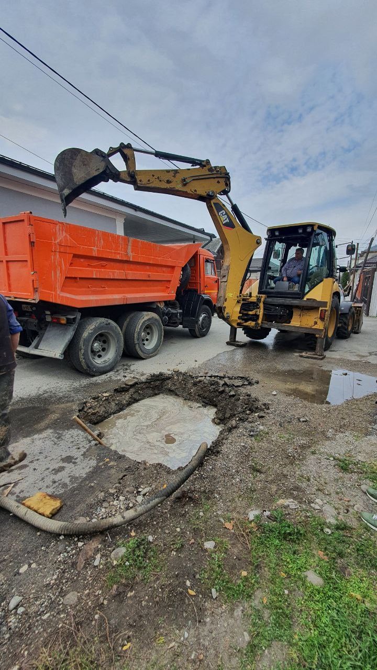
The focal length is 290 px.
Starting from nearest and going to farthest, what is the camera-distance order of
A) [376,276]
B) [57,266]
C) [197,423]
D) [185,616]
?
[185,616] → [197,423] → [57,266] → [376,276]

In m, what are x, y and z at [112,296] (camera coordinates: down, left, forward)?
(-0.72, 1.42, 5.41)

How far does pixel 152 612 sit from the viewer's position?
1452 millimetres

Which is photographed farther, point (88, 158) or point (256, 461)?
point (88, 158)

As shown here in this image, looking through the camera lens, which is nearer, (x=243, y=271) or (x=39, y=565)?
(x=39, y=565)

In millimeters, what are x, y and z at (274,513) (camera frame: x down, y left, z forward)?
(1263, -610, 2035)

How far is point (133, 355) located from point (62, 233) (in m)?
2.76

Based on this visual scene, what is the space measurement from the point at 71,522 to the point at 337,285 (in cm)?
734

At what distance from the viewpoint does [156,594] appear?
1522 mm

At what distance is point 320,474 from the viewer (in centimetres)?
249

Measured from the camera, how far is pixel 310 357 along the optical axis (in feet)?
20.8

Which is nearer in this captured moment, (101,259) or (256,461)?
(256,461)

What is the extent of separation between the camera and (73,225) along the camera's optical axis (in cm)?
446

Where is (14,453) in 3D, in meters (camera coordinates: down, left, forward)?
(1.17, 1.73, 2.85)

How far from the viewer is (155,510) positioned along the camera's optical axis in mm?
2082

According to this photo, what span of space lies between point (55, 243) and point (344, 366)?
5.80 m

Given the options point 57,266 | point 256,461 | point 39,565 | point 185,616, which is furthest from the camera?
point 57,266

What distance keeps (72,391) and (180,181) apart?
14.9 ft

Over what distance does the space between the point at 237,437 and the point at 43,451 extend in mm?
2000

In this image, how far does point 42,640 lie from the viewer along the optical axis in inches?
53.1

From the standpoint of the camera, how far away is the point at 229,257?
6664 mm

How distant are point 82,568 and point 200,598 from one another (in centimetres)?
71

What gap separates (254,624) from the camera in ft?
4.56
